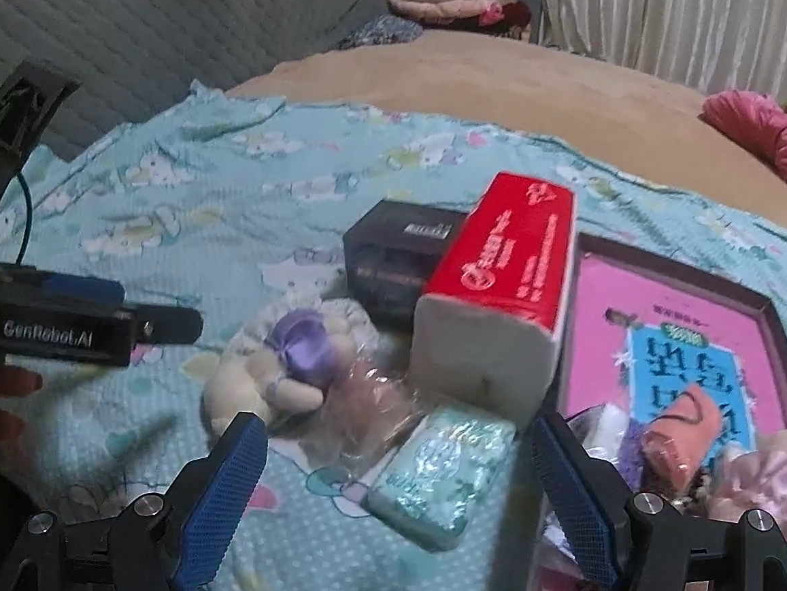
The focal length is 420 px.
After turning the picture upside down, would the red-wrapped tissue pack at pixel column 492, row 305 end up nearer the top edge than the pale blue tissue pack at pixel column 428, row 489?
no
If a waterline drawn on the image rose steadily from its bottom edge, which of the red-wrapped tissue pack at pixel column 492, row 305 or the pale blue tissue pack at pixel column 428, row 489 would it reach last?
the red-wrapped tissue pack
